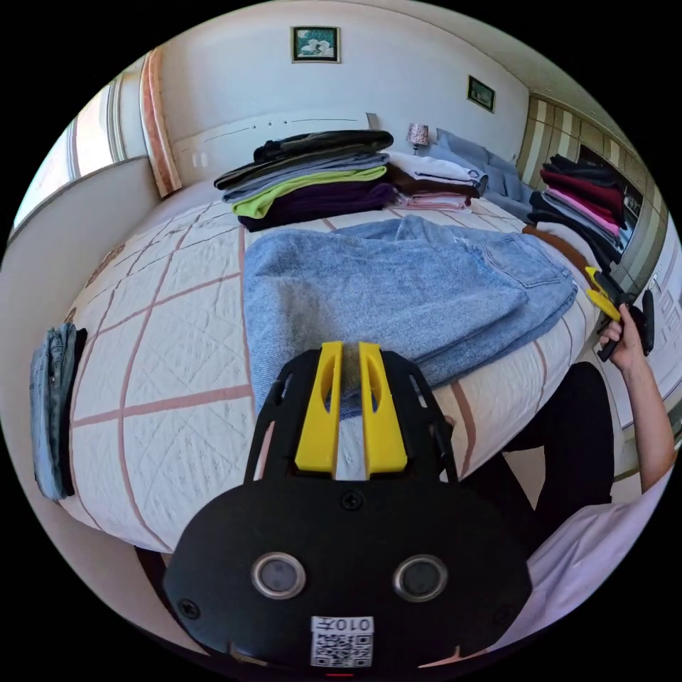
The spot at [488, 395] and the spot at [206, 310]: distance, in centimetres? 36.8
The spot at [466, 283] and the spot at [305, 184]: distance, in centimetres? 37.7
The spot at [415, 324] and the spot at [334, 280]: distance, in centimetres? 10.1
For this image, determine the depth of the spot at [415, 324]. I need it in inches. 7.3
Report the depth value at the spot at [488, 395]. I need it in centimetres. 18.6
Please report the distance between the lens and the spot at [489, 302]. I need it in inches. 7.8
